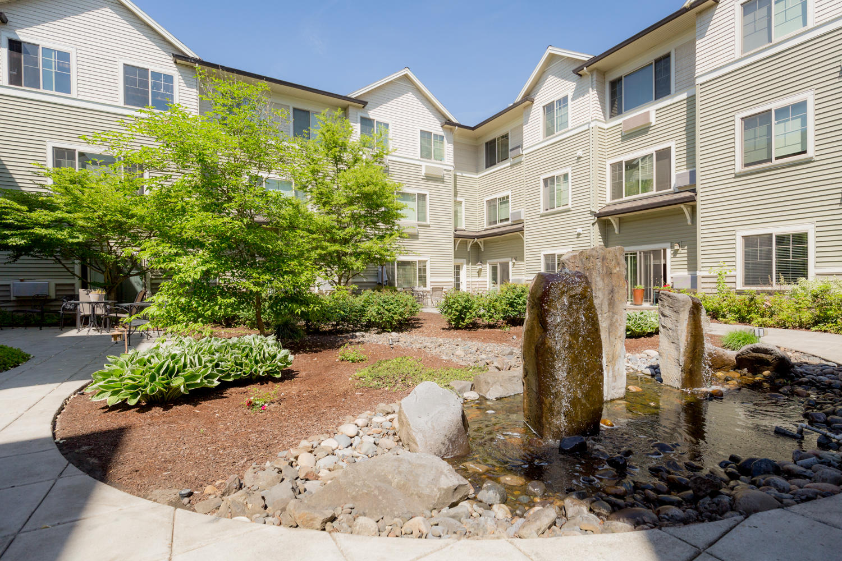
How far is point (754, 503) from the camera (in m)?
2.59
